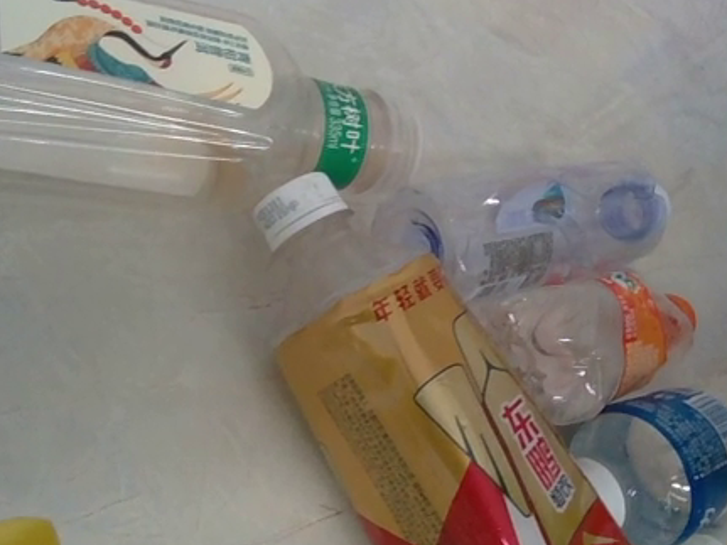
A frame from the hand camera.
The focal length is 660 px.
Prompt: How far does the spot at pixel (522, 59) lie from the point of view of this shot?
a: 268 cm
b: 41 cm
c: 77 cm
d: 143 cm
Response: b: 41 cm

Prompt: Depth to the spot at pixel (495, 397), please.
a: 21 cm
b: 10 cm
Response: a: 21 cm

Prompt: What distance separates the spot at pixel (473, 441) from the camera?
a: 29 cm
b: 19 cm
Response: b: 19 cm

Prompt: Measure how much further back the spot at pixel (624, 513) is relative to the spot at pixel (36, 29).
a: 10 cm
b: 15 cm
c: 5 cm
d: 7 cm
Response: d: 7 cm

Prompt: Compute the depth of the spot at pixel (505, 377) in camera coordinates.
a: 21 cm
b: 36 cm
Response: a: 21 cm

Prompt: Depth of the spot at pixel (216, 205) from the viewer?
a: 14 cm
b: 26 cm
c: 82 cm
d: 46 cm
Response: b: 26 cm

